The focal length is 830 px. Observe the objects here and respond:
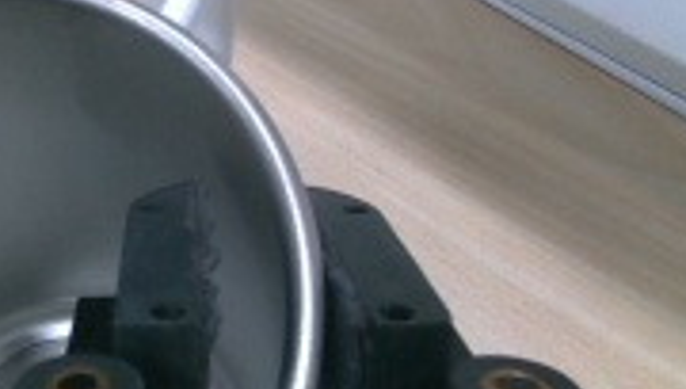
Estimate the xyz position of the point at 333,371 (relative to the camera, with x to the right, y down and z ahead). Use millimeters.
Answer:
(-1, 18, 84)

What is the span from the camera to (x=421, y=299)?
82mm

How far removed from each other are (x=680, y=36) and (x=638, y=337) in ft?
0.237

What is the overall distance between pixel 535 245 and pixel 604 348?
0.026 meters

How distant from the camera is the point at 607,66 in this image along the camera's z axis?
22.2cm

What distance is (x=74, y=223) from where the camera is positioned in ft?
0.509

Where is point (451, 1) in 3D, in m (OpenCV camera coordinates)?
(0.028, -0.052, 0.234)

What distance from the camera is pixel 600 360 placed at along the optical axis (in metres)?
0.187

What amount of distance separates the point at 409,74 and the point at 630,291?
0.073 metres

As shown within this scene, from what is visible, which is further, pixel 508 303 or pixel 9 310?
pixel 508 303

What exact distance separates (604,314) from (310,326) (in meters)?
0.123

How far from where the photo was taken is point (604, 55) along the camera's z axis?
0.725 ft

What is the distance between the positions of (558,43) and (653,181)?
1.69 inches

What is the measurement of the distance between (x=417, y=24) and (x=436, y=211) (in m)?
0.057

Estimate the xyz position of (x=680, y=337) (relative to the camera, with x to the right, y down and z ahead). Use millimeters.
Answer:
(69, 30, 191)

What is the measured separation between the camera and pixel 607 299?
19.4cm

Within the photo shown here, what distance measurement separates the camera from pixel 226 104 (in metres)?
0.098

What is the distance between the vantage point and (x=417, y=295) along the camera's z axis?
83 mm

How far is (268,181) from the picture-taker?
93mm
